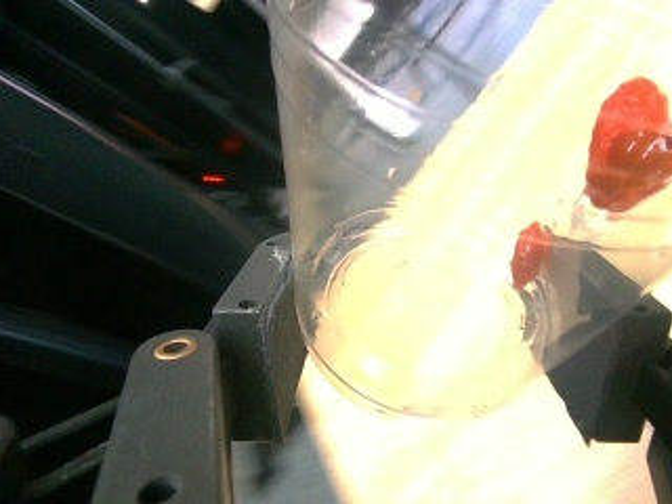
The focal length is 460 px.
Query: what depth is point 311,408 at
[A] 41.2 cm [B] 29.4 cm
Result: A
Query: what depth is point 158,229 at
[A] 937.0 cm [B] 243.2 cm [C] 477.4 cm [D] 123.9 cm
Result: D
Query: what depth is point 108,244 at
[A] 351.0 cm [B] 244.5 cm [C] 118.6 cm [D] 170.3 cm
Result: C
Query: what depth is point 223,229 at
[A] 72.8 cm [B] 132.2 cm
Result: B
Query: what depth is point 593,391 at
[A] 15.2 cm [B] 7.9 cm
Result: B
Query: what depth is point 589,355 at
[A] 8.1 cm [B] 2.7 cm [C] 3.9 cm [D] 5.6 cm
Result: A
